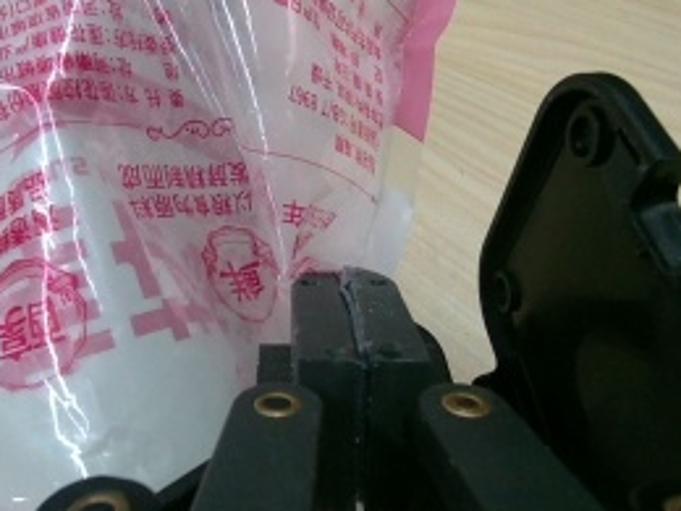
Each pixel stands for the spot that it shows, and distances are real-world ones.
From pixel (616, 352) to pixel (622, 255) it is 18 mm.
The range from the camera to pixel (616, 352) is 100 mm.
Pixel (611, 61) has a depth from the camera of 313 mm.
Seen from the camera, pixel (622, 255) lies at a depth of 93 mm.
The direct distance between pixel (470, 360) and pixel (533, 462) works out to 181 mm.
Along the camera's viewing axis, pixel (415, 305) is 257 mm out.
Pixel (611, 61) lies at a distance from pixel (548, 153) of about 239 mm.
